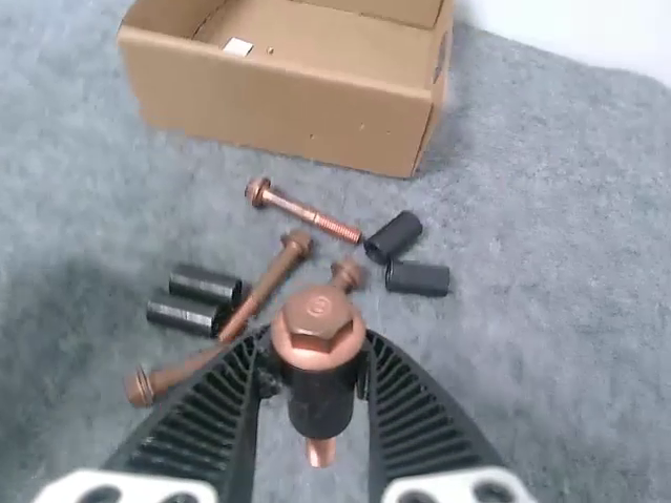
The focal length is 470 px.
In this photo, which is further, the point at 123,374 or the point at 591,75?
the point at 591,75

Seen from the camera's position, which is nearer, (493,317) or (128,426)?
(128,426)

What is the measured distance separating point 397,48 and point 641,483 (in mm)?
342

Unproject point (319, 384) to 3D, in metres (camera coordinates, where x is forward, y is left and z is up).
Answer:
(0.112, 0.004, -0.032)

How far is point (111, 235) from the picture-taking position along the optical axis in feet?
0.909

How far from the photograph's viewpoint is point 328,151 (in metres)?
0.307

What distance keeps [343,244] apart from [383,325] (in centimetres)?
5.6

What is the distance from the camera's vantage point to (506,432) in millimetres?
235

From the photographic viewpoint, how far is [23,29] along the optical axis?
36.9 cm

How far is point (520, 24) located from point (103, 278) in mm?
391

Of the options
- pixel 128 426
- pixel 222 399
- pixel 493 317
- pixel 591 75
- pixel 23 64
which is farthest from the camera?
pixel 591 75

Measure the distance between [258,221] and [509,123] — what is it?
20.7 cm

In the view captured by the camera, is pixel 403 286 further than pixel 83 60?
No

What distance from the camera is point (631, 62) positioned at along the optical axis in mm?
401

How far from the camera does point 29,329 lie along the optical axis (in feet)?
0.803

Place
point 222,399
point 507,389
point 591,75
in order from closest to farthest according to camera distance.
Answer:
point 222,399 < point 507,389 < point 591,75

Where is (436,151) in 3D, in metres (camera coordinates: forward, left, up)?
(0.336, -0.072, 0.071)

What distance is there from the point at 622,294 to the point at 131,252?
0.289 m

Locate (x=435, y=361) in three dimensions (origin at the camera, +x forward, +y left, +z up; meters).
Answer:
(0.251, -0.053, -0.059)

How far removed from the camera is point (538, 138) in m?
0.351

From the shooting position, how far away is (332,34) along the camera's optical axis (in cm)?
39.7

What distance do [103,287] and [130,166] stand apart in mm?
87

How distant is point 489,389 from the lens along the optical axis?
245 mm
